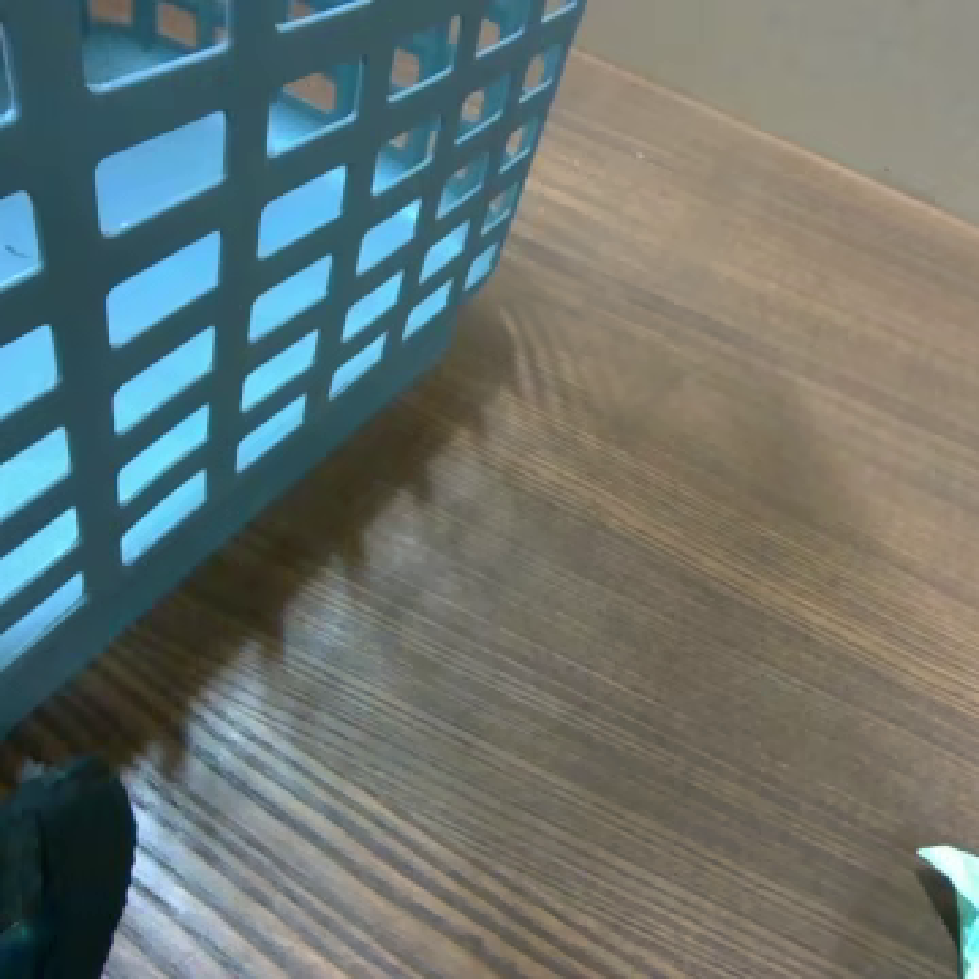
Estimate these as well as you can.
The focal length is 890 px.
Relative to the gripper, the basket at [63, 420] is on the left.
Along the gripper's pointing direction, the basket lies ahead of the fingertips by 67 mm.
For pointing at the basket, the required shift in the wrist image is up.
